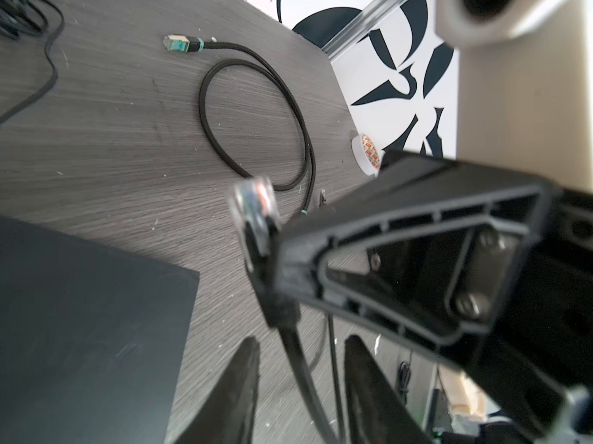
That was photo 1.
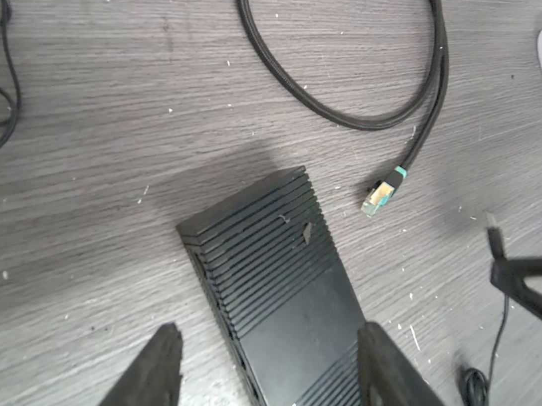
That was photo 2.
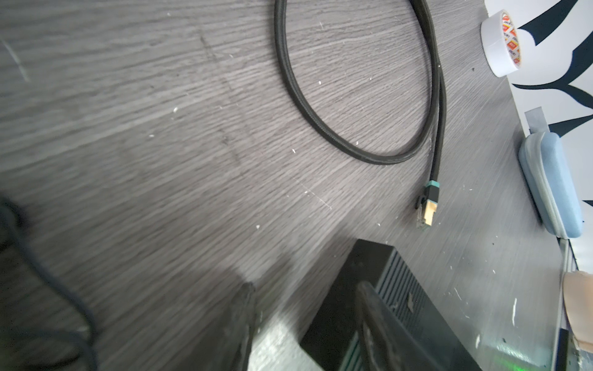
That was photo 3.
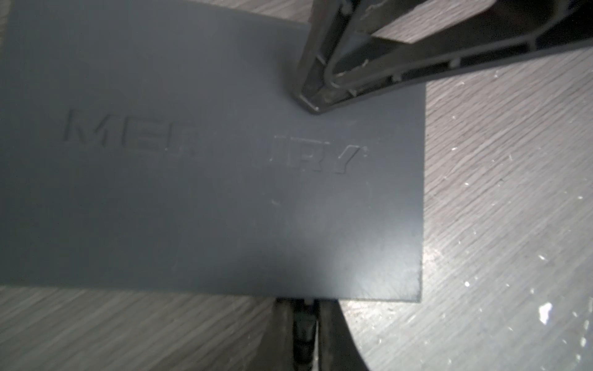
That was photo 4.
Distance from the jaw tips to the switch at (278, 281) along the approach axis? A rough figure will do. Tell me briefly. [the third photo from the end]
6 centimeters in the pointing direction.
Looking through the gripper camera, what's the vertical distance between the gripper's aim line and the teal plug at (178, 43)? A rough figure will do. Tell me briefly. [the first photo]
Just 11 centimeters up.
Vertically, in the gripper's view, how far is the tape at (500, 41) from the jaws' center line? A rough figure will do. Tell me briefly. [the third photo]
12 centimeters up relative to the gripper axis.
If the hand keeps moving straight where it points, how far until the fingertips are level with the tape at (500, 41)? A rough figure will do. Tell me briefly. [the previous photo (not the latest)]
Roughly 30 centimeters.
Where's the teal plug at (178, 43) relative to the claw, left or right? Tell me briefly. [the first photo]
Left, I think.
